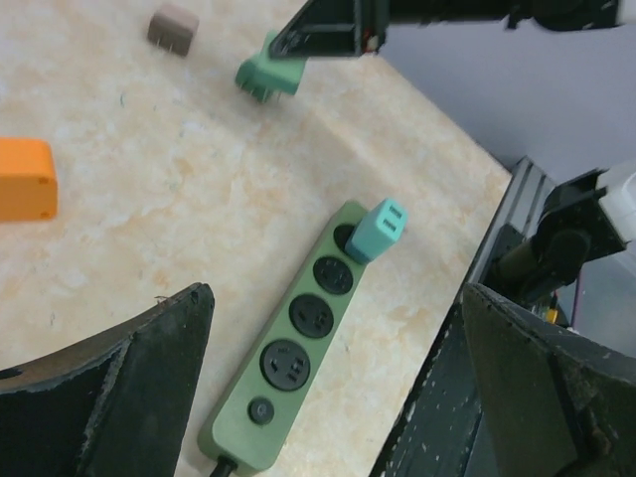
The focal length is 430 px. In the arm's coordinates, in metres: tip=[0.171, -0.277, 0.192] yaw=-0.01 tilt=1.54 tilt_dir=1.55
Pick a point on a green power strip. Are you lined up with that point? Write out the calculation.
Green power strip: pixel (245, 429)
Going straight down, the gripper lands at: (224, 413)
Offset right in the image ≈ 0.014 m
Offset up in the image ≈ -0.007 m
Image right, in the arm's axes = (cos(yaw), sin(yaw)) = (cos(-0.01), sin(-0.01)) = (1.000, -0.010)
Image up, in the arm's axes = (-sin(yaw), cos(yaw)) = (0.010, 1.000)
Move = offset right × image right + offset up × image up = 0.014 × (1.000, -0.010) + (-0.007) × (0.010, 1.000) = (0.014, -0.007) m
Target = tip + move = (0.171, -0.277) + (0.014, -0.007) = (0.185, -0.284) m
Distance to move = √(0.014² + (-0.007)²) = 0.016 m
Lined up (within 0.02 m)? 0.016 < 0.02, so yes
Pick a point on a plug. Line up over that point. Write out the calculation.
Plug: pixel (377, 233)
Going straight down, the gripper lands at: (224, 413)
Offset right in the image ≈ 0.088 m
Offset up in the image ≈ 0.139 m
Image right, in the arm's axes = (cos(yaw), sin(yaw)) = (cos(-0.01), sin(-0.01)) = (1.000, -0.010)
Image up, in the arm's axes = (-sin(yaw), cos(yaw)) = (0.010, 1.000)
Move = offset right × image right + offset up × image up = 0.088 × (1.000, -0.010) + 0.139 × (0.010, 1.000) = (0.089, 0.138) m
Target = tip + move = (0.171, -0.277) + (0.089, 0.138) = (0.260, -0.139) m
Distance to move = √(0.089² + 0.138²) = 0.164 m
Already lined up (within 0.02 m)? 0.164 ≥ 0.02, so no
